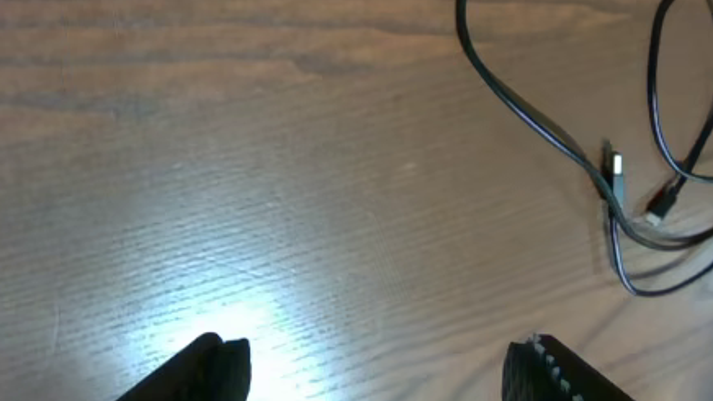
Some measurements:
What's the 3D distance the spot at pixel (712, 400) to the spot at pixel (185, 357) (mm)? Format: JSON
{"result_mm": 502}
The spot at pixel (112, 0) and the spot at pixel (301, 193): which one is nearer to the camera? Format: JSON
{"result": "spot at pixel (112, 0)"}
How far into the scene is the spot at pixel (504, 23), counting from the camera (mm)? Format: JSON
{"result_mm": 276}
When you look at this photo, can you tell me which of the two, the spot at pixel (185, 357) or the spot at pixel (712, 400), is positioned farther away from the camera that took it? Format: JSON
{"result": "spot at pixel (712, 400)"}
